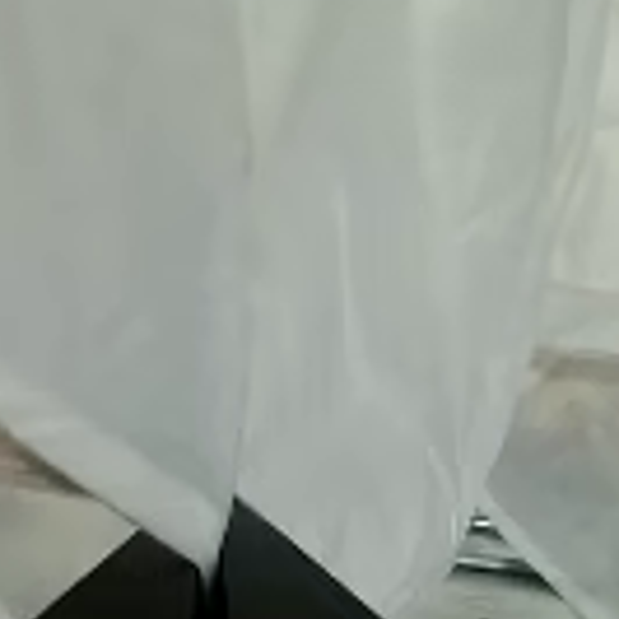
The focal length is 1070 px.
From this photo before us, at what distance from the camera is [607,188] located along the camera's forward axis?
0.423 meters

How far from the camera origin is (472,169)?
0.397m

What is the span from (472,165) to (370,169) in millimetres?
43

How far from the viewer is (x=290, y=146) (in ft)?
1.185

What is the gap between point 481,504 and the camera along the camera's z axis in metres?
0.493

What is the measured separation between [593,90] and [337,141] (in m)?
0.110

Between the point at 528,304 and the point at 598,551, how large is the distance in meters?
0.145

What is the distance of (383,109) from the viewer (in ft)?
1.233

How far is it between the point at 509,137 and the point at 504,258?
44 millimetres

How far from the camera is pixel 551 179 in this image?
0.415m

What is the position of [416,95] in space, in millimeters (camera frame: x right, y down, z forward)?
(36, -73, 381)

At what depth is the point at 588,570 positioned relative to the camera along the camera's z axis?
49.8 centimetres

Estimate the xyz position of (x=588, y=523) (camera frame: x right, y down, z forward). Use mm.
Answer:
(127, 98, 495)

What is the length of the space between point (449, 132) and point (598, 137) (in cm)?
6.8

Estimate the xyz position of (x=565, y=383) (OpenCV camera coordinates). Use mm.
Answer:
(113, 34, 485)

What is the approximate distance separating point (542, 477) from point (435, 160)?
0.579 feet

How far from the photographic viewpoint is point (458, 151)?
393 mm

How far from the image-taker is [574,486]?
49.3 cm
